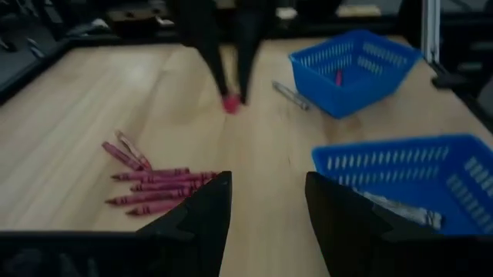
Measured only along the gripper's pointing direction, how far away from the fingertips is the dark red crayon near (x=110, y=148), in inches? approx. 7.8 in
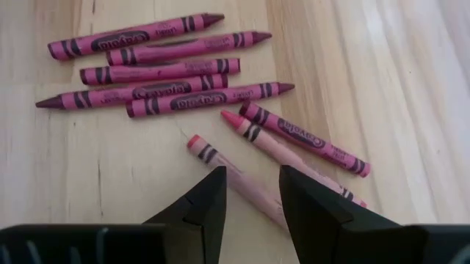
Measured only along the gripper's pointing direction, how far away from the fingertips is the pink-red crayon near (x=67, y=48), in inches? approx. 1.2 in
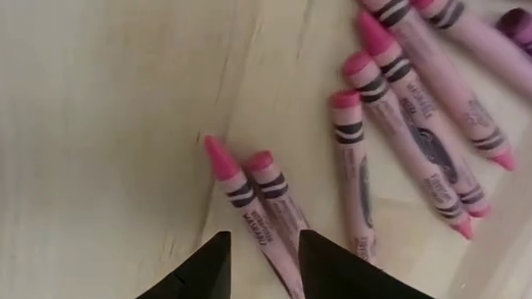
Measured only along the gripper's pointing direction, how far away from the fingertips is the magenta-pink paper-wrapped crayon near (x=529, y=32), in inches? approx. 0.7 in
